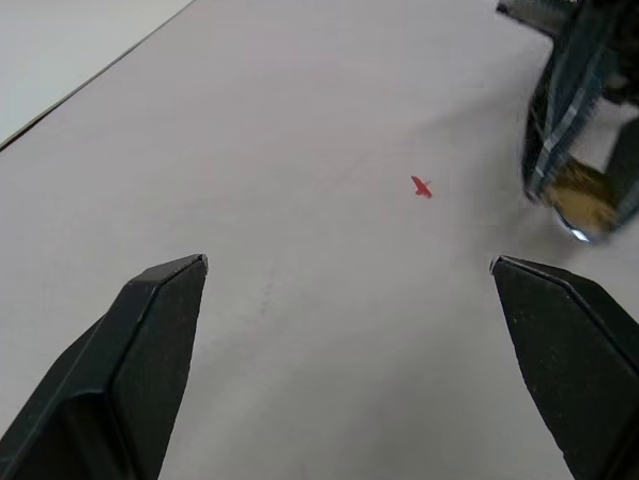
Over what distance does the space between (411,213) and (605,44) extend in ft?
0.31

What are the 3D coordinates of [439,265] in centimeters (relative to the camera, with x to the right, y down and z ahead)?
(5.0, 1.1, 17.8)

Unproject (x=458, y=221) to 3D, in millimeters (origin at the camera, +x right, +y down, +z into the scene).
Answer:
(64, -9, 196)

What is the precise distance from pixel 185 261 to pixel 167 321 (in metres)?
0.02

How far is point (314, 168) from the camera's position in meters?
0.22

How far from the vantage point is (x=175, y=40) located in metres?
0.32

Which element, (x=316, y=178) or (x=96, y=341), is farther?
(x=316, y=178)

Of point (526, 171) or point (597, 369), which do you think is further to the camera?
point (526, 171)

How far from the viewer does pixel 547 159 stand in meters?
0.13

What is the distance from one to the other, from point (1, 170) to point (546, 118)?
0.873 feet

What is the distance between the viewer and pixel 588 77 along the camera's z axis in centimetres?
12.9

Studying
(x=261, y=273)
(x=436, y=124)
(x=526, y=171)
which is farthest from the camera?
(x=436, y=124)

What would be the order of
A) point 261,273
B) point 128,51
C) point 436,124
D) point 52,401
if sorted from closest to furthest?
1. point 52,401
2. point 261,273
3. point 436,124
4. point 128,51

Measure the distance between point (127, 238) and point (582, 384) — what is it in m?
0.18

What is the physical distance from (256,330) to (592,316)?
117 millimetres

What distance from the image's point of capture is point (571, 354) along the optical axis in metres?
0.07

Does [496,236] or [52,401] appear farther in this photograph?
[496,236]

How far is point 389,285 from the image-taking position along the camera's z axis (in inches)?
6.80

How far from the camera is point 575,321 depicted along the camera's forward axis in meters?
0.07

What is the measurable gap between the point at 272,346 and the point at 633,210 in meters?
0.13

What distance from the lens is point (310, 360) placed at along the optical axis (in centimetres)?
15.0

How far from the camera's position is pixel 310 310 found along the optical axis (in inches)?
6.59

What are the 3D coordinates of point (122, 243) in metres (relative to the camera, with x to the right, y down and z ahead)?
(-0.090, 0.002, 0.191)
